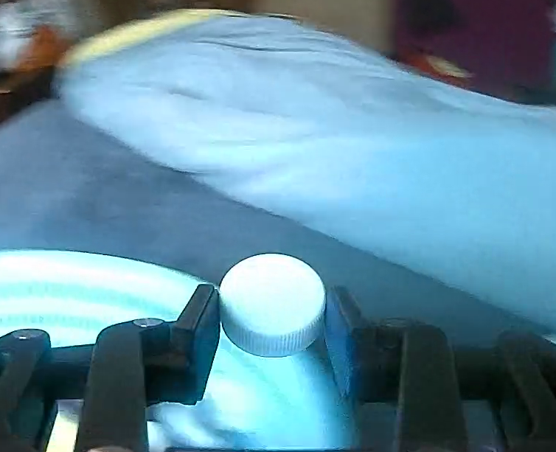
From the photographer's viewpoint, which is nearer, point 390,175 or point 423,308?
point 423,308

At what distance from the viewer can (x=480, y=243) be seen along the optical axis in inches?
22.82

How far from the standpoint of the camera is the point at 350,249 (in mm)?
660

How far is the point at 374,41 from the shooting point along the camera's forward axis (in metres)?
1.651

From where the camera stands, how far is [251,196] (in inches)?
28.70

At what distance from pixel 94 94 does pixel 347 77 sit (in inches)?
18.23

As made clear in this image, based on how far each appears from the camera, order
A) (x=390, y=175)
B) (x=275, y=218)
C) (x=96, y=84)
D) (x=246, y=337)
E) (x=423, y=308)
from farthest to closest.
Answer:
(x=96, y=84), (x=275, y=218), (x=390, y=175), (x=423, y=308), (x=246, y=337)

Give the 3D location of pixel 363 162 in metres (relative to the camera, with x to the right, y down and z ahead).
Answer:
(0.102, -0.075, 0.650)

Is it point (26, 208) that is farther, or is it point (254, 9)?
point (254, 9)

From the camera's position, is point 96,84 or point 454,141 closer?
point 454,141

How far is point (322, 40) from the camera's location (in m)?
1.004

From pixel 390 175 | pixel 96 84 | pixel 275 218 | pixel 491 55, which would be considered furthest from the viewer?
pixel 491 55

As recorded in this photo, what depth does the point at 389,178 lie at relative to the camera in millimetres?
634

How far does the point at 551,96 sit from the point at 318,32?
997 millimetres

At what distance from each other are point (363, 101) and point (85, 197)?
437mm

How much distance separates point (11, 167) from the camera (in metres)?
0.768

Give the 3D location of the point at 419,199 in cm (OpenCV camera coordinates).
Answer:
(16.1, -2.9, 61.5)

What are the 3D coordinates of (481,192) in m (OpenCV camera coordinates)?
(0.227, -0.035, 0.587)

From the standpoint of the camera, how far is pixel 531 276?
550mm

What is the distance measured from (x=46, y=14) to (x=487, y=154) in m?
1.791

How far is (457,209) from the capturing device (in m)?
0.595

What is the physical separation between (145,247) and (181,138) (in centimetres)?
23.1

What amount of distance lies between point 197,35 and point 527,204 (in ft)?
2.274
